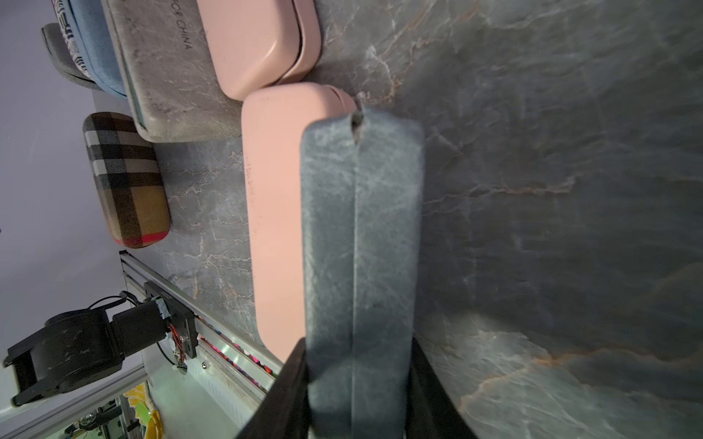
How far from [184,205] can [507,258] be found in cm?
32.9

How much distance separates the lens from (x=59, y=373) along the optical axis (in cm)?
28.4

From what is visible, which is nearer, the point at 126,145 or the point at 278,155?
the point at 278,155

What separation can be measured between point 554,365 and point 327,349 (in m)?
0.094

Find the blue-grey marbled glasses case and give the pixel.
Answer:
[357,246]

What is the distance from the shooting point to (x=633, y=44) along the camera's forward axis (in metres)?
0.073

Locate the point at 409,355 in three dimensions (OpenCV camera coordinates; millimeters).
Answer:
(16, 38, 71)

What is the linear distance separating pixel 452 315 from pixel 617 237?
6.7 centimetres

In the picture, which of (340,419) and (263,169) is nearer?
(340,419)

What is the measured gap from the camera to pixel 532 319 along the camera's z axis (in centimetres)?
10.1

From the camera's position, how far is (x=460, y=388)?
124 mm

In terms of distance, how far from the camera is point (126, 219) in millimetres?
292

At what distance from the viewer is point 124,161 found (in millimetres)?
294

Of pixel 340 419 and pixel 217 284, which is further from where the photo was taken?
pixel 217 284

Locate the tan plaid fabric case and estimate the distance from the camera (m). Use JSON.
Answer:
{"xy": [126, 178], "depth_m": 0.294}

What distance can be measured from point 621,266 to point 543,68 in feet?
0.224

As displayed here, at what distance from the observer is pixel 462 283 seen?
0.115 metres

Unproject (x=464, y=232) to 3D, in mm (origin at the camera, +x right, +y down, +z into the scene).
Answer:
(50, 8, 111)

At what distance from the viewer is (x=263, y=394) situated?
25.7cm
